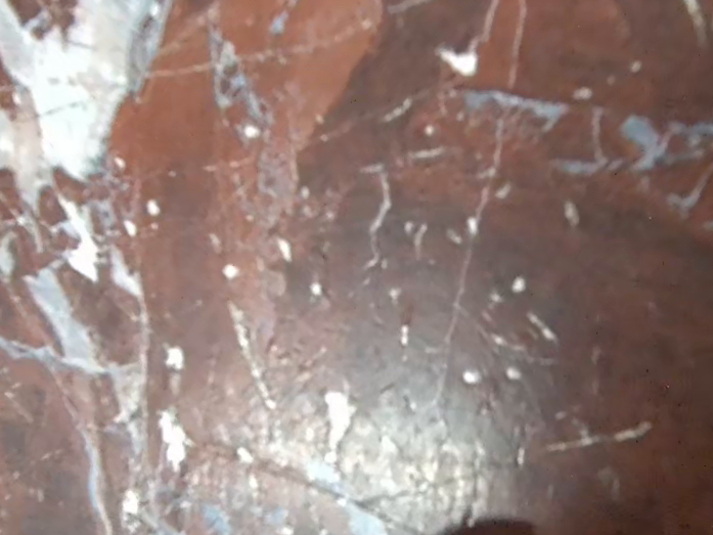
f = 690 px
The distance from the camera to the point at <151, 522> is 11.9cm.
The point at <340, 416> appears at a camera distance of 10.0cm.
Relative to the camera, the point at <166, 240> sits at a depth of 10.8cm.
Between the point at <127, 24> and the point at <657, 274>, the more distant from the lens is the point at <127, 24>.
A straight line from the point at <356, 169> to the point at <127, 24> would be 3.9cm long.
The point at <657, 274> and the point at <573, 232> sit about 1.1cm from each other.
Looking through the camera, the point at <573, 232> is about 8.1cm away.
Along the camera's viewing axis, the point at <356, 169> is 9.2cm out.
